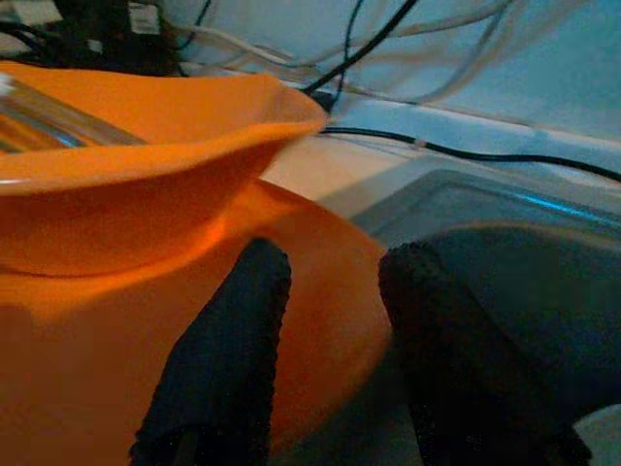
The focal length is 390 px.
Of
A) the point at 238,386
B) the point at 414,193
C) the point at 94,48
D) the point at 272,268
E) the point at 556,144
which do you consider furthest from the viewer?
the point at 94,48

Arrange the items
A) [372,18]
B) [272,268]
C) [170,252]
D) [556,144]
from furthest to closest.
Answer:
[372,18]
[556,144]
[170,252]
[272,268]

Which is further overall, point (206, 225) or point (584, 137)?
point (584, 137)

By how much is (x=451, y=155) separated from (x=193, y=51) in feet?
1.25

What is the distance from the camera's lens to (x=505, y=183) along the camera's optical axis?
0.981 ft

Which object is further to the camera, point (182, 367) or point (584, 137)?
point (584, 137)

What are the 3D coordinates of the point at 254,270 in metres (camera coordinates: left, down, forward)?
(0.012, 0.009, 0.085)

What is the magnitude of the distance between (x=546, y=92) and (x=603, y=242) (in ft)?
0.47

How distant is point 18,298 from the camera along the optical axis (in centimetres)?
13.3

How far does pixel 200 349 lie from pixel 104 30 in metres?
0.54

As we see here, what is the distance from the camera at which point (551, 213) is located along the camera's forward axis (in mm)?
266

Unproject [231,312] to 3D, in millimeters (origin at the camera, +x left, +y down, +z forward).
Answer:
(14, 15, 70)

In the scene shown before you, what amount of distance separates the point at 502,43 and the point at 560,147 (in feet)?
0.33

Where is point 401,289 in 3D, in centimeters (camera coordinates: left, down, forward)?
(-2.1, 1.4, 8.9)

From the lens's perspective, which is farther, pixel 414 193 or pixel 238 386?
pixel 414 193

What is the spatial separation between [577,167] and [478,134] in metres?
0.08

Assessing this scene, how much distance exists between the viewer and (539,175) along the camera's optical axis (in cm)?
32.5

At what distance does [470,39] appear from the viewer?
33.8cm

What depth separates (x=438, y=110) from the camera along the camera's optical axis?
0.37 m

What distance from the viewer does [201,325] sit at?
6.8 centimetres

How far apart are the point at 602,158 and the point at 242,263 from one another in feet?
1.09

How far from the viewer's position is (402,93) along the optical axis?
39.5 cm

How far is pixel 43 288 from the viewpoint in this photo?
137 mm
